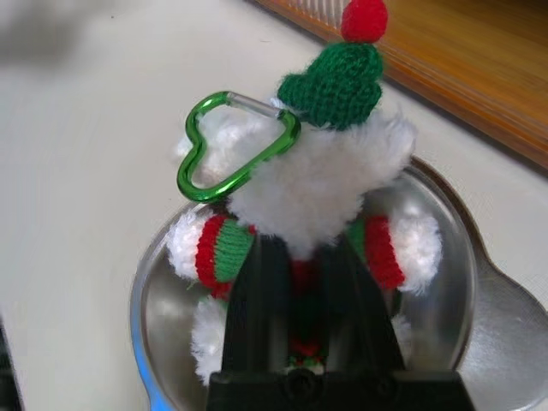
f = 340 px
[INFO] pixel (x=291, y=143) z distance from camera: 95 millimeters
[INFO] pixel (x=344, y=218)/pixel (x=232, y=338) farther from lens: Pixel (x=344, y=218)
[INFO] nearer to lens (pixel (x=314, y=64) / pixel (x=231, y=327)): Pixel (x=231, y=327)
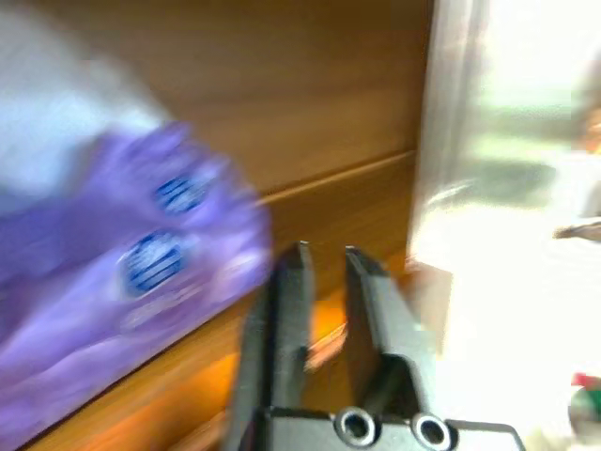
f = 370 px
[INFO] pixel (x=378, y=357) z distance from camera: 75 millimeters
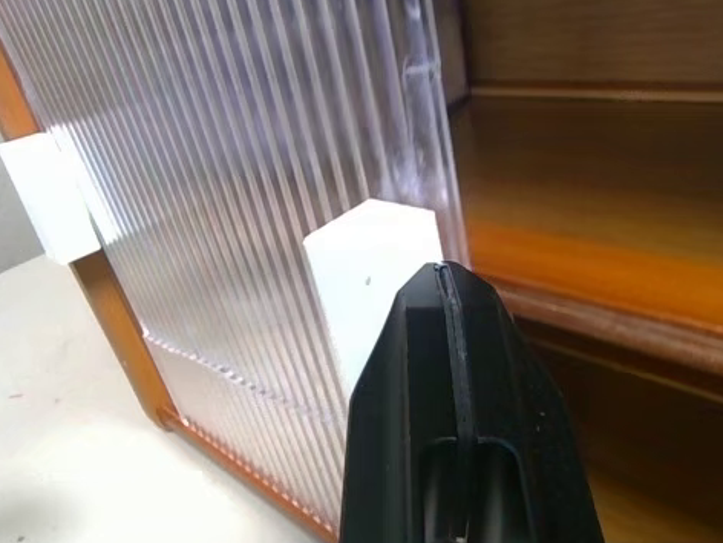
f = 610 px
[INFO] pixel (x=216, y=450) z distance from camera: 301 millimeters
